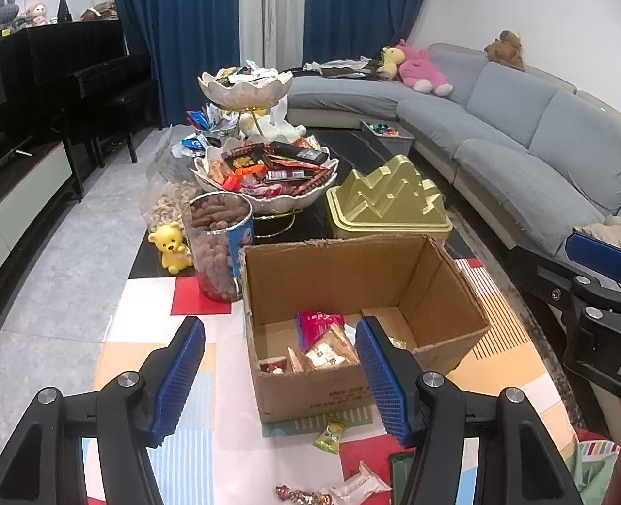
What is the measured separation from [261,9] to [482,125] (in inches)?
73.90

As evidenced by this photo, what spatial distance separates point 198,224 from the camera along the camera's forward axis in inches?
16.57

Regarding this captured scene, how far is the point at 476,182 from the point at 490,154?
152 millimetres

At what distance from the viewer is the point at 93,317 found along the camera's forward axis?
815mm

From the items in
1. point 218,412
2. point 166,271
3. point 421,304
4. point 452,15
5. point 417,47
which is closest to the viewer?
point 218,412

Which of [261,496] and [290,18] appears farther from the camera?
[290,18]

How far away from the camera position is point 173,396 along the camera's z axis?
0.251 ft

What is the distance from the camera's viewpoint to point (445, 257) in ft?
1.09

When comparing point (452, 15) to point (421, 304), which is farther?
point (452, 15)

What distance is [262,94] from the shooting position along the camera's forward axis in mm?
490

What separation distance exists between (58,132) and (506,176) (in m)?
2.15

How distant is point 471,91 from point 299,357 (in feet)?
7.39

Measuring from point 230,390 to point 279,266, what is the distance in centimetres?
17.1

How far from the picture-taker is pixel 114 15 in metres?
1.47

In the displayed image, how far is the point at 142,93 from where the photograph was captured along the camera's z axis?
1.71 metres

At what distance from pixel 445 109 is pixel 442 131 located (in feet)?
1.38

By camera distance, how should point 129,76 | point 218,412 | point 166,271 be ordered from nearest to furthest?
point 218,412 < point 166,271 < point 129,76

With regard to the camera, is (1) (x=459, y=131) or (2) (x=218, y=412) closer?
(2) (x=218, y=412)

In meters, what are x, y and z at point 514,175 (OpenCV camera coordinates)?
(0.795, -0.283, 0.926)

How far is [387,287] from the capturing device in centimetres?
40.6

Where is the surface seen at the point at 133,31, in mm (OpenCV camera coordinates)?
(-1456, -1897, 1673)

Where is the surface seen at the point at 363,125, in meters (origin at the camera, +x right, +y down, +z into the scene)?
(0.360, -0.818, 1.794)

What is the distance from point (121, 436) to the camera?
51 mm
